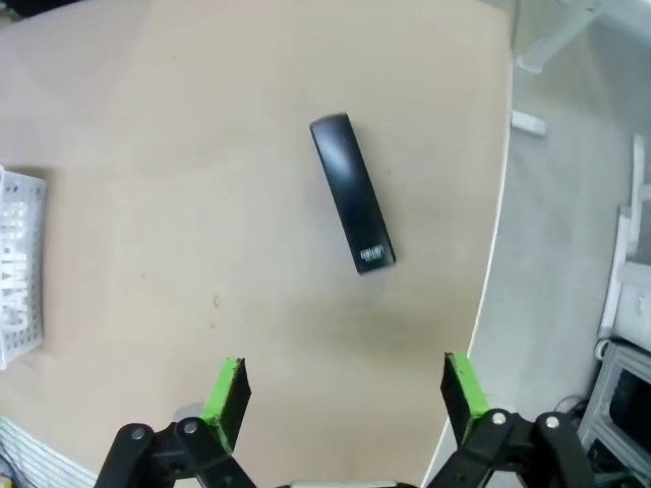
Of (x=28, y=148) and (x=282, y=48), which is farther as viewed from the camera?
(x=28, y=148)

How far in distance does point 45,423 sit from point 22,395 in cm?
5.2

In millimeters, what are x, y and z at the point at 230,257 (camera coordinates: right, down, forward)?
(-82, 5, 306)

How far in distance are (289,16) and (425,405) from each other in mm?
372

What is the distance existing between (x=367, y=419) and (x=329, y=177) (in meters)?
0.214

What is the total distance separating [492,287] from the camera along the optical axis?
1151 millimetres

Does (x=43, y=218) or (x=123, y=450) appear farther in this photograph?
(x=43, y=218)

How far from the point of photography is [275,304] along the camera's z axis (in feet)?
1.002

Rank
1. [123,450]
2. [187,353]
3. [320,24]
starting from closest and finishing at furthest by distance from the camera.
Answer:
[123,450]
[320,24]
[187,353]

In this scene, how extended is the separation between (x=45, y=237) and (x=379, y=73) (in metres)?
0.387

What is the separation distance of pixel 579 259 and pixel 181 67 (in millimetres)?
1341

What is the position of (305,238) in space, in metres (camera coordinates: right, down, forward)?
(-0.017, -0.011, 0.299)

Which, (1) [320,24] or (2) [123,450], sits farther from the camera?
(1) [320,24]

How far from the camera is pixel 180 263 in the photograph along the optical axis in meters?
0.311

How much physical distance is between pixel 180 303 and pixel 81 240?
13.4 cm

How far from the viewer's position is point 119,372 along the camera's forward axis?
329 mm

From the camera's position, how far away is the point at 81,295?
32.7cm

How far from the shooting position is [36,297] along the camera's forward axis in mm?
324

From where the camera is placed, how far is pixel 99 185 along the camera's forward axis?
0.315 meters

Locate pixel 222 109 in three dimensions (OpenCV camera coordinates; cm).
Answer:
(-9.1, -12.5, 29.8)

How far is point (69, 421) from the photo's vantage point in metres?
0.350

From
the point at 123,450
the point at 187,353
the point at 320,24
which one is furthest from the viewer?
the point at 187,353

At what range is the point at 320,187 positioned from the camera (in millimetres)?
294
